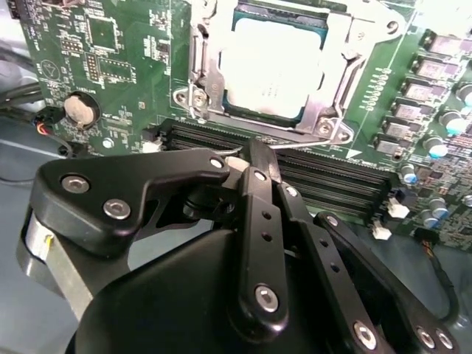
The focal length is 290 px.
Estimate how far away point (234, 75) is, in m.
0.147
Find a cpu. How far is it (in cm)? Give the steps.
Pixel: (268, 69)
Opposite edges: (221, 58), (320, 77)
Span in pixels = sqrt((320 - 221)^2 + (77 - 58)^2) = 101 px
True span: about 4.9 cm
Distance from the camera = focal length * true span / span in pixels = 290 * 4.9 / 101 = 14.1 cm
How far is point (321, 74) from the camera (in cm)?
13.8
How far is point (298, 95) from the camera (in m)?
0.146
